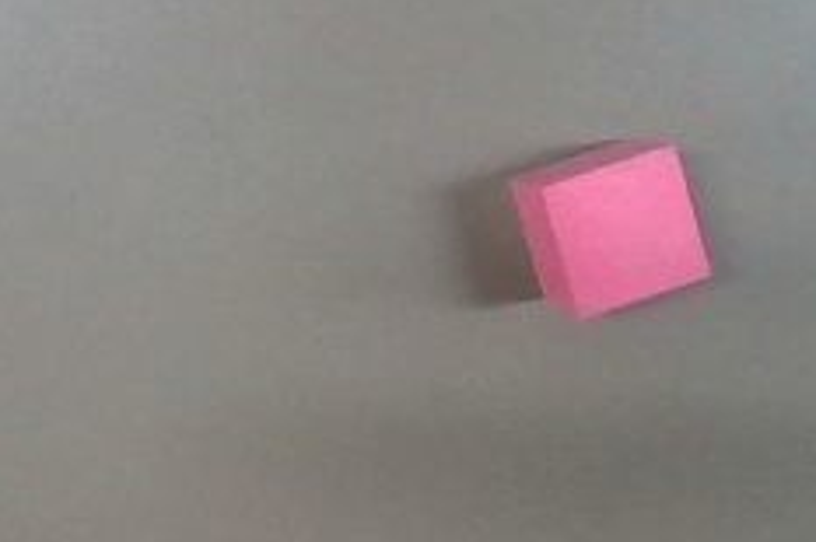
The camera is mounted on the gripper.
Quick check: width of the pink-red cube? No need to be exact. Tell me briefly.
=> Roughly 7 centimeters.
